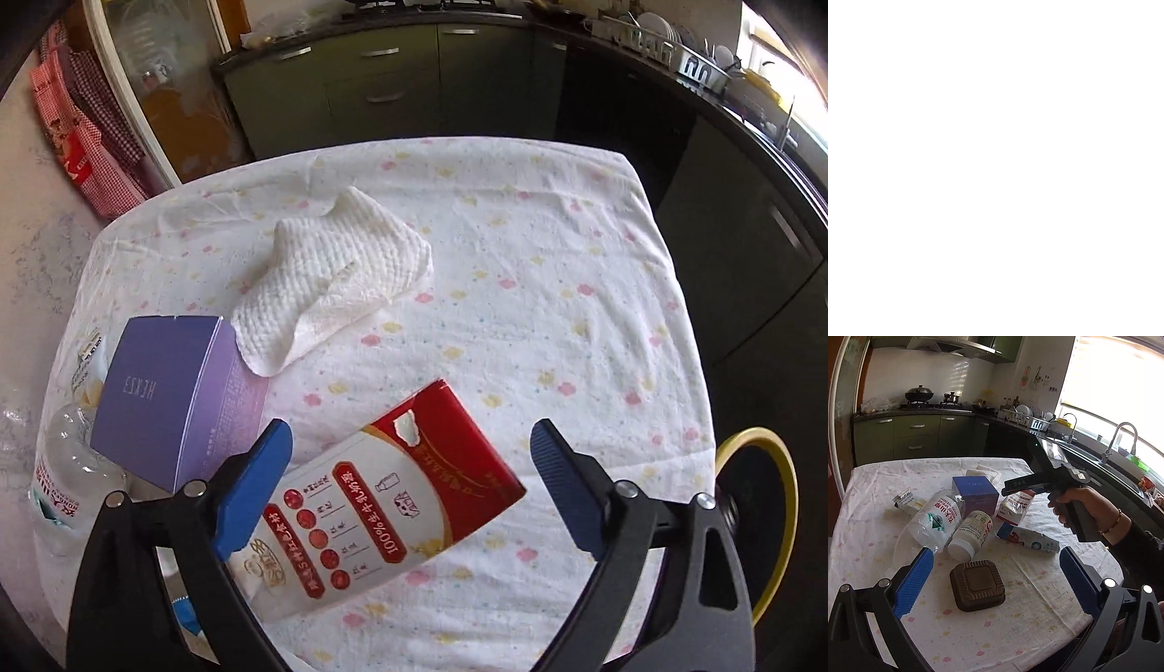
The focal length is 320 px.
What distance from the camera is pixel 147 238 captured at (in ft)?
0.756

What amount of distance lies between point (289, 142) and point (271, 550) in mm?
1503

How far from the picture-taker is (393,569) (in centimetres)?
8.1

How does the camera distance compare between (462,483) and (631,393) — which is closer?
(462,483)

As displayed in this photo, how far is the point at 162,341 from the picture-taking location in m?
0.108

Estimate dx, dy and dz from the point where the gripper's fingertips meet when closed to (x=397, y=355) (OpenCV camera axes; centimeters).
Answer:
(-0.7, -2.9, 2.7)

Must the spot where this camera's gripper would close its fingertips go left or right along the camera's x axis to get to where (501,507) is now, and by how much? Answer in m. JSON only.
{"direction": "right", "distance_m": 0.027}

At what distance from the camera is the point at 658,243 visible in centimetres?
17.8

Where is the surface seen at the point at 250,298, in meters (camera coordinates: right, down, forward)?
(-0.074, -0.019, 0.135)

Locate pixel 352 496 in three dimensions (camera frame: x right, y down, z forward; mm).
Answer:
(-19, 51, 93)

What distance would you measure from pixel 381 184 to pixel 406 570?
0.226 metres

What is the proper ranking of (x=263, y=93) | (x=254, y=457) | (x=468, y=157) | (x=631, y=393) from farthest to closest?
(x=263, y=93), (x=468, y=157), (x=631, y=393), (x=254, y=457)

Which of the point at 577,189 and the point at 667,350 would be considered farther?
the point at 577,189

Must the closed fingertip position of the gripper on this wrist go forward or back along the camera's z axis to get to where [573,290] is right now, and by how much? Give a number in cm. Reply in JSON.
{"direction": "forward", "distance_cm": 3.6}

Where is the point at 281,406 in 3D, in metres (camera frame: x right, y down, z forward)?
(-0.065, 0.033, 0.149)

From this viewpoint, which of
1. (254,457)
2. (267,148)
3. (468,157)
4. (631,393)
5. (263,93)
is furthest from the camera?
(267,148)

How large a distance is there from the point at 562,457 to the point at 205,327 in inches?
5.47

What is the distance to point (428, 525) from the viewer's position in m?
0.087

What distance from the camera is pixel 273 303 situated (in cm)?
13.3

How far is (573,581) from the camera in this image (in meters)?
0.096

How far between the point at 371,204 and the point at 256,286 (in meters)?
0.076

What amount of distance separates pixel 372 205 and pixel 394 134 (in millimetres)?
1313

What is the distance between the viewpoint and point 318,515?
0.091 meters

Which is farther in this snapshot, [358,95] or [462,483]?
[358,95]

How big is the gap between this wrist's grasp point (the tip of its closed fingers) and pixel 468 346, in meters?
0.050

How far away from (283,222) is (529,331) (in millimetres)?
151

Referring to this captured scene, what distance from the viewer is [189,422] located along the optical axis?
9.5 centimetres
